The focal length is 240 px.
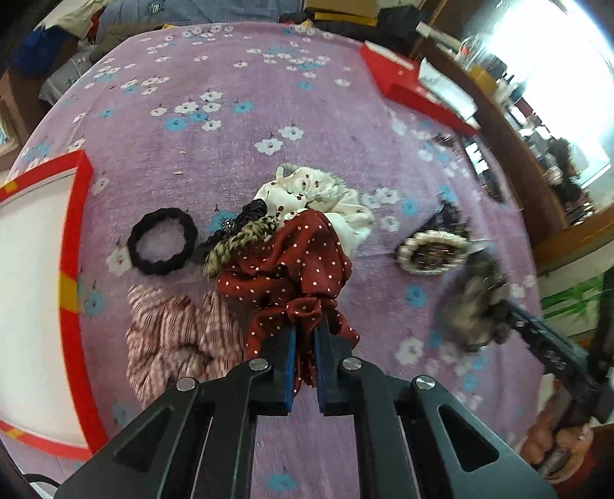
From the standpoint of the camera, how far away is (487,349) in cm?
20.3

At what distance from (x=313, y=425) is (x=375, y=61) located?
56.3 centimetres

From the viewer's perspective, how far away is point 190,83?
8.91 inches

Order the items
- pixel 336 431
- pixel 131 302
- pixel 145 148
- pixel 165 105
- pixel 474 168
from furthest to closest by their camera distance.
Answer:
pixel 474 168 → pixel 165 105 → pixel 145 148 → pixel 336 431 → pixel 131 302

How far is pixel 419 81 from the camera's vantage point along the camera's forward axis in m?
0.326

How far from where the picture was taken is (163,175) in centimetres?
17.5

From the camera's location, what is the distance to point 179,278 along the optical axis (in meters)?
0.152

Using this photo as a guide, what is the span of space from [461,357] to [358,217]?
7.18 inches

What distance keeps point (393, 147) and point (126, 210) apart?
30.4 cm

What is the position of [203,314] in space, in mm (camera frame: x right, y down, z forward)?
(-59, 33, 124)

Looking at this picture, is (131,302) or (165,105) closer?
(131,302)

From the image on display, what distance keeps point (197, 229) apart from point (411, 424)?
17.4 centimetres

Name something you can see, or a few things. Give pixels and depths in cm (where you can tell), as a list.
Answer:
- red-rimmed tray (73, 269)
- cream scrunchie (319, 196): 17.7 cm
- dark red dotted scrunchie (286, 269): 12.1 cm
- plaid scrunchie (173, 338): 11.1 cm
- black hair tie (163, 241)

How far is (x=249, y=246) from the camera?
128 mm

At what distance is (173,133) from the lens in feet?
0.632

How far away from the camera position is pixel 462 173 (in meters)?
0.303

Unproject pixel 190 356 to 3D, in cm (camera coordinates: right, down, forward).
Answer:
(-6.5, 5.6, 11.3)

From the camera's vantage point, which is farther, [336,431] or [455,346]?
[455,346]
